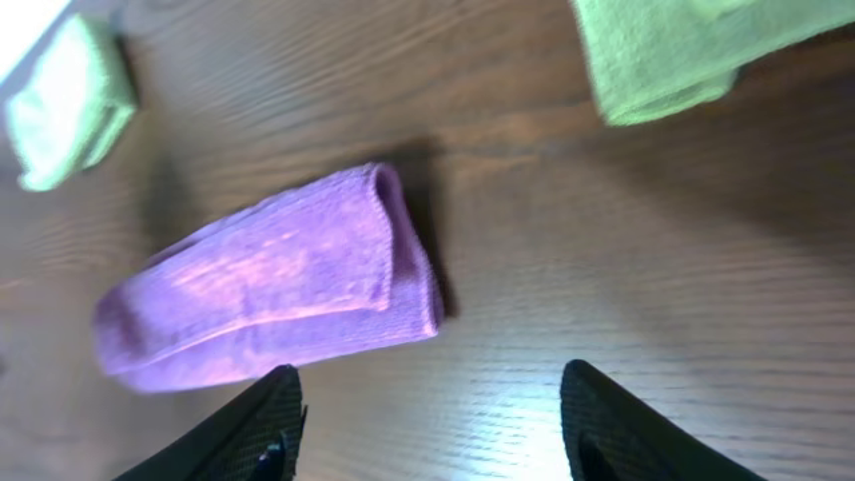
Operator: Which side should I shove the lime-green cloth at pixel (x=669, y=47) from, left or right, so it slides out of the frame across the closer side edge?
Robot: left
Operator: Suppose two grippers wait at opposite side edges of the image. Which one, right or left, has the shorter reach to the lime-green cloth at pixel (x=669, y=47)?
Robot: right
